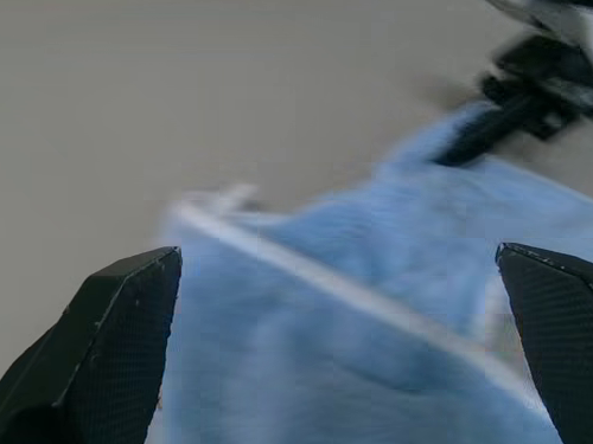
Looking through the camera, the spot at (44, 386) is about 0.06 m away.
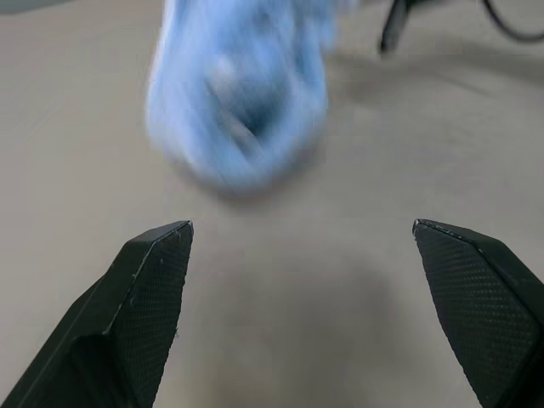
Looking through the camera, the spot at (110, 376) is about 0.06 m away.
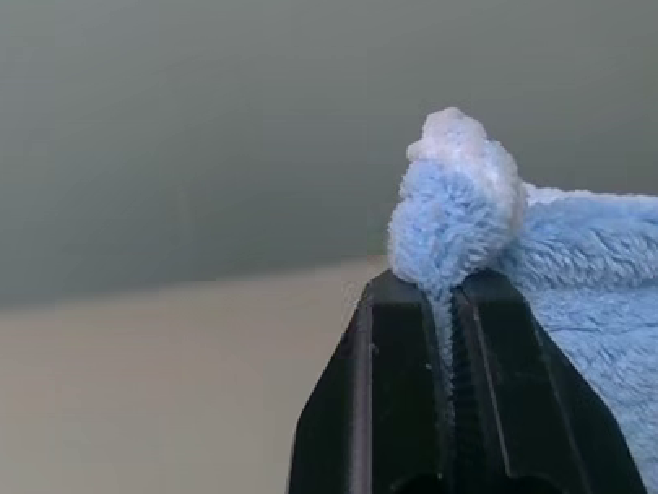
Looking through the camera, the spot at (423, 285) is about 0.09 m away.
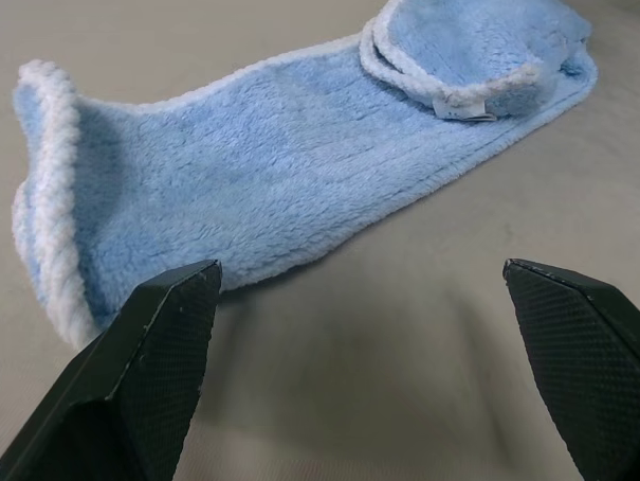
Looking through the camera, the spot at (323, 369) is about 0.13 m away.
